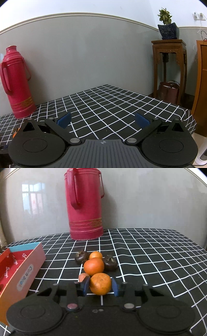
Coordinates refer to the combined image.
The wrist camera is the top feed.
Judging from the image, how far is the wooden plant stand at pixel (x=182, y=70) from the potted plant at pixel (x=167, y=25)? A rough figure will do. Around 42 centimeters
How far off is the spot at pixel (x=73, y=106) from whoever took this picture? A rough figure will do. Around 42 centimeters
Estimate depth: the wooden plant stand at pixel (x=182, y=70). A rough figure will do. Around 59 centimeters
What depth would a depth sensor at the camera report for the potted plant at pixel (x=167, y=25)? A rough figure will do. Around 58 centimeters
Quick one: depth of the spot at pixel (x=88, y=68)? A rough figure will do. Around 62 centimeters
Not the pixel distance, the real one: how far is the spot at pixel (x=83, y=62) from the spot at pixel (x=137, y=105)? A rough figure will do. Around 43 centimeters
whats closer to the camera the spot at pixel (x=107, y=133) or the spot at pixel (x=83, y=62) The spot at pixel (x=107, y=133)
